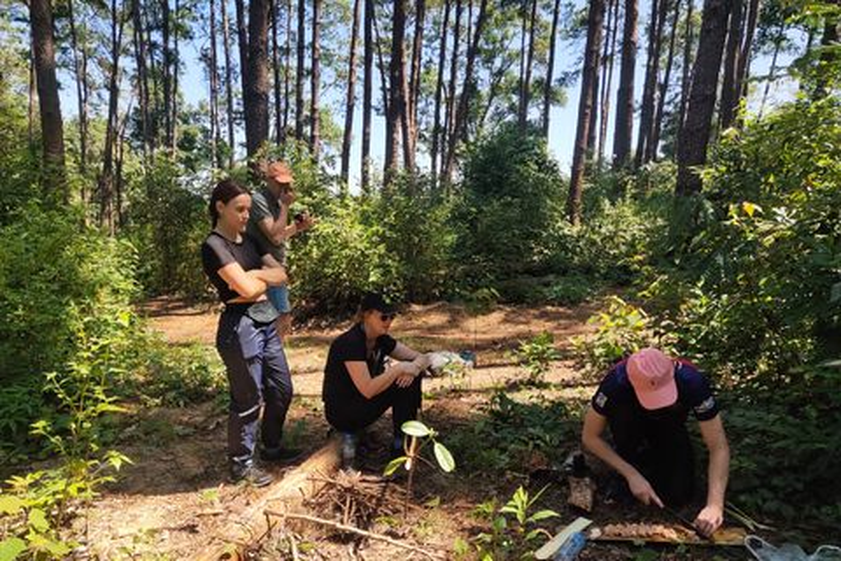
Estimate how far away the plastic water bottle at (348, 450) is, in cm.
307.2
